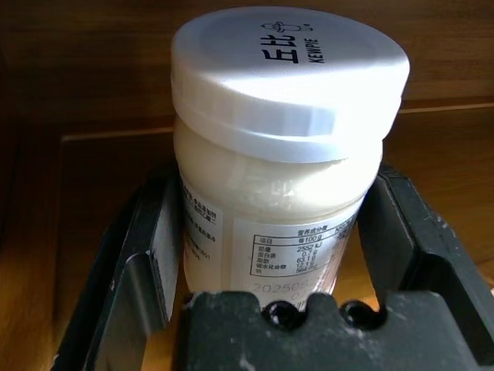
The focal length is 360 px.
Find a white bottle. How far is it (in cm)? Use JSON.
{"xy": [287, 92], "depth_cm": 6.2}
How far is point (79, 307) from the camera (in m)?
0.06
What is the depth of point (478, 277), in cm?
6.5
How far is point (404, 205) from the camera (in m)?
0.08
